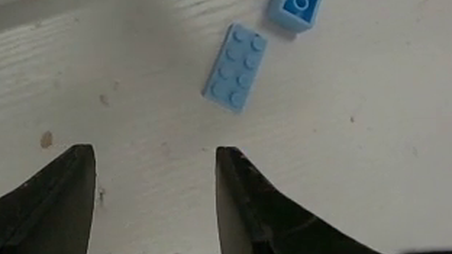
the long light-blue brick near (x=236, y=64) depth (from camera) (centimetres): 21.9
direct distance the small light-blue square near (x=297, y=2)–the long light-blue brick near (x=236, y=64) (centimetres): 3.6
length of the long light-blue brick near (x=236, y=64) (centimetres): 3.3
estimated width of the long light-blue brick near (x=236, y=64) (centimetres): 1.7
the small light-blue square near (x=297, y=2) depth value (centimetres): 22.6
